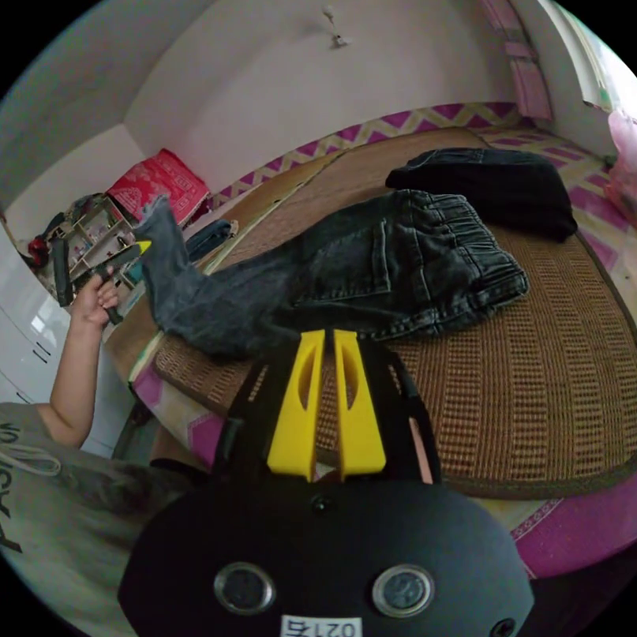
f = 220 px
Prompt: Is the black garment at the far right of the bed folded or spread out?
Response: It is folded up.

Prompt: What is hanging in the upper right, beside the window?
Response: A pink curtain

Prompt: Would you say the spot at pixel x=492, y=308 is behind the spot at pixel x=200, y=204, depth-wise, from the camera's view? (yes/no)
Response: no

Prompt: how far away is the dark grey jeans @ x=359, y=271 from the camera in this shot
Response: 0.37 meters

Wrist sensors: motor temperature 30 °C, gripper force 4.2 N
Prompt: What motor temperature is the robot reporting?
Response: 30 °C

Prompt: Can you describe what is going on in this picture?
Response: In a bedroom, a person holding a black gripper with a yellow tip is by a bed where dark trousers lie on a woven mat, with another black-and-yellow gripper in the foreground.

